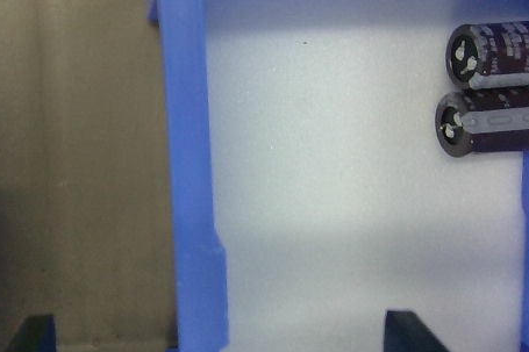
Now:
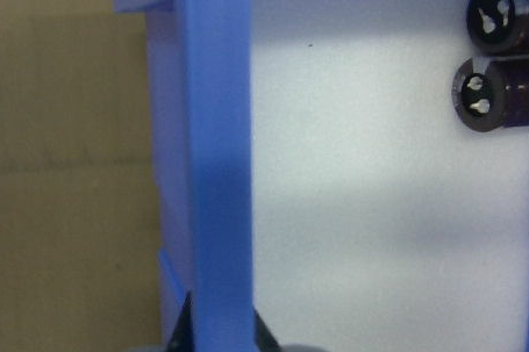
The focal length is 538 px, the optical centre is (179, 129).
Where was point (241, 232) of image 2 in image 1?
moved
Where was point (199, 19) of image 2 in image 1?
moved
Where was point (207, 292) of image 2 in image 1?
moved
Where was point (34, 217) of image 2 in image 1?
out of view
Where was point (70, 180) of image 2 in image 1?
out of view
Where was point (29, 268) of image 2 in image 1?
out of view
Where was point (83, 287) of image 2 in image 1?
out of view
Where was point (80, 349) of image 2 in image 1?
out of view
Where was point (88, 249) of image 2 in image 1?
out of view
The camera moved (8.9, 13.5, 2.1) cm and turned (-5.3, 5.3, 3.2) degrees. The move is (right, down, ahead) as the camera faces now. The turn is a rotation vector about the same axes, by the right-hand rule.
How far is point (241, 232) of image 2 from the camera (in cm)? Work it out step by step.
In image 1: it moved, so can't triangulate
Estimated depth ~ 9.9 cm
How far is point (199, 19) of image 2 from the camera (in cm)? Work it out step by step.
In image 1: it moved, so can't triangulate
Estimated depth ~ 9.1 cm
